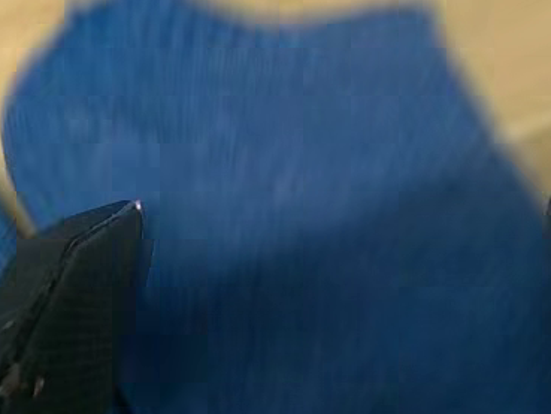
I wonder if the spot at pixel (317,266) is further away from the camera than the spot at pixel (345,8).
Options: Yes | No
No
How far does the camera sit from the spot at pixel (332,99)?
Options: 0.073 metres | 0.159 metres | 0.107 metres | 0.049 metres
0.107 metres
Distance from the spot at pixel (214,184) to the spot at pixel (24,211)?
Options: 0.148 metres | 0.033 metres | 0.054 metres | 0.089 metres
0.033 metres
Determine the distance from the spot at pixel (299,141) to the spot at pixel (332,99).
0.010 metres
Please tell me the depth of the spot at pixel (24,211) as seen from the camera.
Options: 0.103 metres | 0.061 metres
0.103 metres
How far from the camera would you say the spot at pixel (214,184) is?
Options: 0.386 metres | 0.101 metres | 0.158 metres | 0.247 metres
0.101 metres
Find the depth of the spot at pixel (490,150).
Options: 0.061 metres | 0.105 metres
0.105 metres
